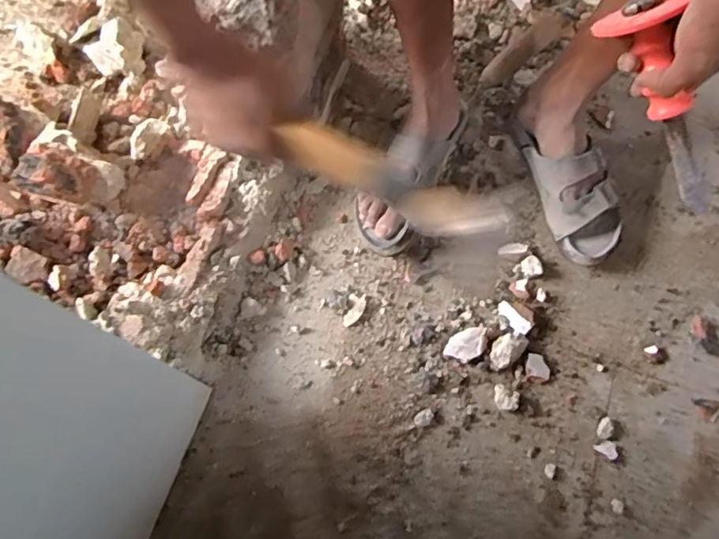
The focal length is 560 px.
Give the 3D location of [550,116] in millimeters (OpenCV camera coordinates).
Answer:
(257, -206, 751)

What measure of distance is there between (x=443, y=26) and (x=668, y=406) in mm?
547

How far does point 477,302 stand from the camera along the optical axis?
763 mm

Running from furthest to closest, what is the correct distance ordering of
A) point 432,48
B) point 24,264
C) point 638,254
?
point 638,254, point 24,264, point 432,48

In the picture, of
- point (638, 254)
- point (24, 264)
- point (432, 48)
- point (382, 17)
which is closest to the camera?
point (432, 48)

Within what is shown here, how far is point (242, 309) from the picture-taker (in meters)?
0.74

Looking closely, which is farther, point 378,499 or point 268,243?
point 268,243

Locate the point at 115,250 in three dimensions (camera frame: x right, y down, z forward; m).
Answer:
(-0.315, -0.024, 0.721)

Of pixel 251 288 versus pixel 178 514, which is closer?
pixel 178 514

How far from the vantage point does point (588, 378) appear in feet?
2.42

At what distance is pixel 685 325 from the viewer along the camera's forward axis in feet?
2.50

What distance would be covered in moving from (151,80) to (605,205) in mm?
665

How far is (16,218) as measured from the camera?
28.78 inches

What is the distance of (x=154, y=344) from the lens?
2.174 feet

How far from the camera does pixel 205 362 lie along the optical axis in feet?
2.35

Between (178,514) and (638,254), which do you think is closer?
(178,514)

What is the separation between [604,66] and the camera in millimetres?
664

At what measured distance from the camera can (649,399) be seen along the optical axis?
0.72 m

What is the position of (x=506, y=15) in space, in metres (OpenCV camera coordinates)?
(0.240, -0.414, 0.909)

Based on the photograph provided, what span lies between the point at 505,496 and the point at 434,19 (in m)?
0.56

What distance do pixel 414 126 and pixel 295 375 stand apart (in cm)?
35.9

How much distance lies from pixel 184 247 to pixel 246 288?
3.82 inches

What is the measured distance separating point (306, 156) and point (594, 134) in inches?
22.44
